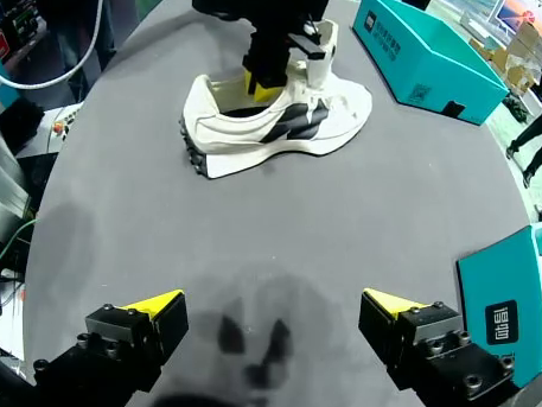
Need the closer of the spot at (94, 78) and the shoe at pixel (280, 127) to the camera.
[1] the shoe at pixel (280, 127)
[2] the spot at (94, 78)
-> [1]
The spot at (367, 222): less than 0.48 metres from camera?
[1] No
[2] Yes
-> [2]
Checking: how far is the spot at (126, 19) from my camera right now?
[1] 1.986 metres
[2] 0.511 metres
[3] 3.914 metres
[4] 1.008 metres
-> [1]
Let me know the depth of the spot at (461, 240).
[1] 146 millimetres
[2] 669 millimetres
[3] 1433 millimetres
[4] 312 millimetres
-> [4]
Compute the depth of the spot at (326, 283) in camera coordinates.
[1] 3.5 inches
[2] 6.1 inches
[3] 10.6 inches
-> [3]
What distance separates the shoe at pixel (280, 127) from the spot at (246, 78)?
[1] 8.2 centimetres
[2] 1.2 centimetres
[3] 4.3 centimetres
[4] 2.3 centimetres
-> [1]
